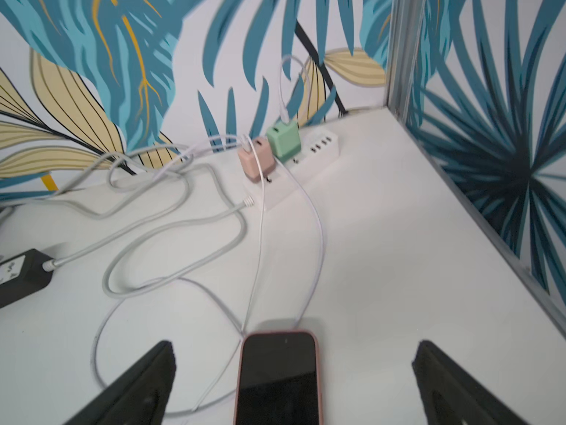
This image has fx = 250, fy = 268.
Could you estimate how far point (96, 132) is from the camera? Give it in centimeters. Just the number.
44.7
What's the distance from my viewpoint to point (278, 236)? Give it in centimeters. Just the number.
32.8
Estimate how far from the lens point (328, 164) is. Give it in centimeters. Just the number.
38.6
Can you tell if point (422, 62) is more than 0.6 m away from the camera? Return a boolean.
false
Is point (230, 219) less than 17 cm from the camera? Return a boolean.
false
